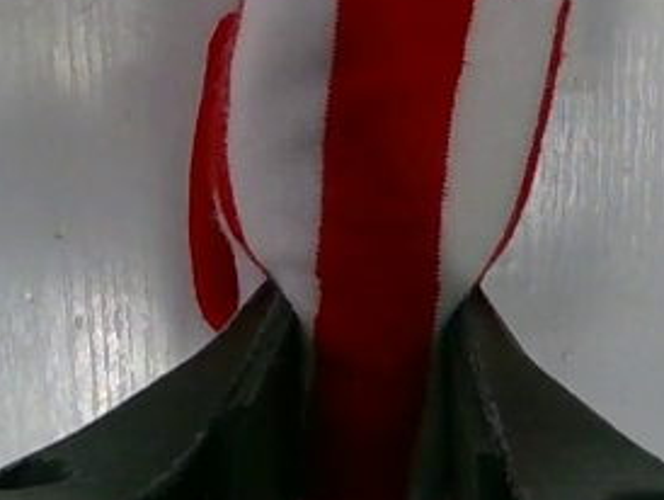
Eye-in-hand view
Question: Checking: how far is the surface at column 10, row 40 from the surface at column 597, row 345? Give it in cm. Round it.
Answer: 11 cm.

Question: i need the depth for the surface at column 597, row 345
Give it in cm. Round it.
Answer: 18 cm.

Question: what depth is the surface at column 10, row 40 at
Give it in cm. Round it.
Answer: 15 cm.

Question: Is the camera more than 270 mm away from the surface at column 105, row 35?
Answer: No.

